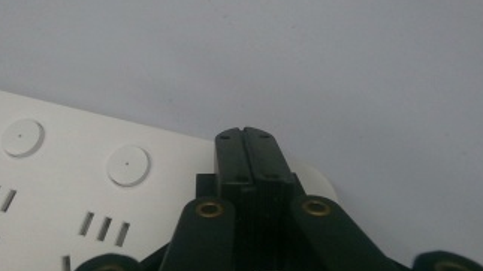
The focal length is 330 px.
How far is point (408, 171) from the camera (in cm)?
14.1
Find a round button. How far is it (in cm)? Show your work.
Location: (127, 165)
Opposite edges: (128, 145), (128, 186)
Size in the image = 186 - 145 = 41 px
Real size ~ 1.4 cm
Distance from the camera = focal length * real size / size in the image = 330 * 1.4 / 41 = 11.3 cm
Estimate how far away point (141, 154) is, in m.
0.112
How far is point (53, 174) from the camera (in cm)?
11.2
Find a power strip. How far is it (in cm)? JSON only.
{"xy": [38, 184], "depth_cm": 11.0}
